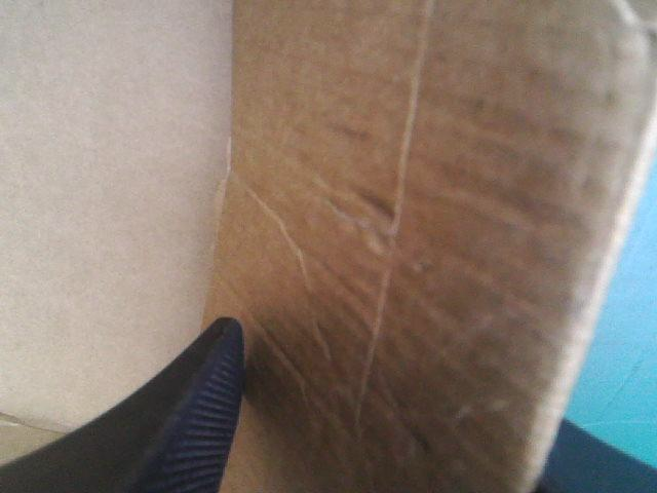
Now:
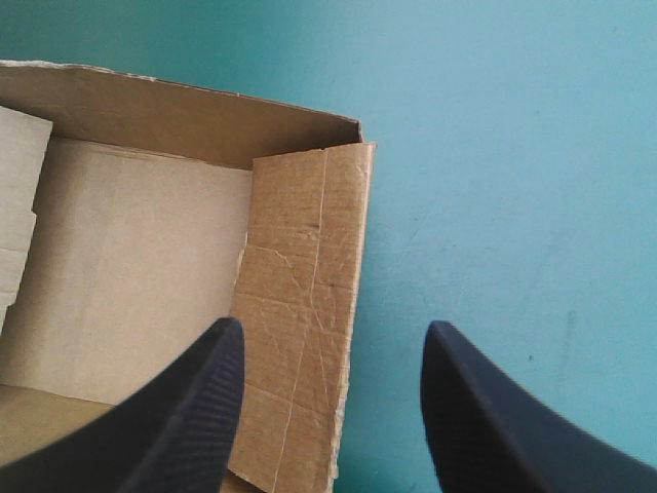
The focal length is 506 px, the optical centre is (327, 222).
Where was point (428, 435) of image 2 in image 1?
on the gripper
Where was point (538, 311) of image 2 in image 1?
out of view
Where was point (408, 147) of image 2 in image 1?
out of view
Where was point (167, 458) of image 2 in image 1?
on the gripper
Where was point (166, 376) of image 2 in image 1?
on the gripper
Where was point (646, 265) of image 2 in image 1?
out of view
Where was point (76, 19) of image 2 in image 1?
out of view
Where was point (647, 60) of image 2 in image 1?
out of view
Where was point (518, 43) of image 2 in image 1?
out of view
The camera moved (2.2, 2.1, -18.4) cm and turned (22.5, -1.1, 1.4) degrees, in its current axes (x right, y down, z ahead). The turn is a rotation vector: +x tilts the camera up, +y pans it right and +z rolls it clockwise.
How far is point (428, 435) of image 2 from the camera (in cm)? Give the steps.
Match in image 1: it moves with the camera, so can't triangulate
Depth ≈ 11.5 cm
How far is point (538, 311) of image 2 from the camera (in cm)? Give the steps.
Match in image 1: out of view, so can't triangulate
Depth ≈ 33.7 cm
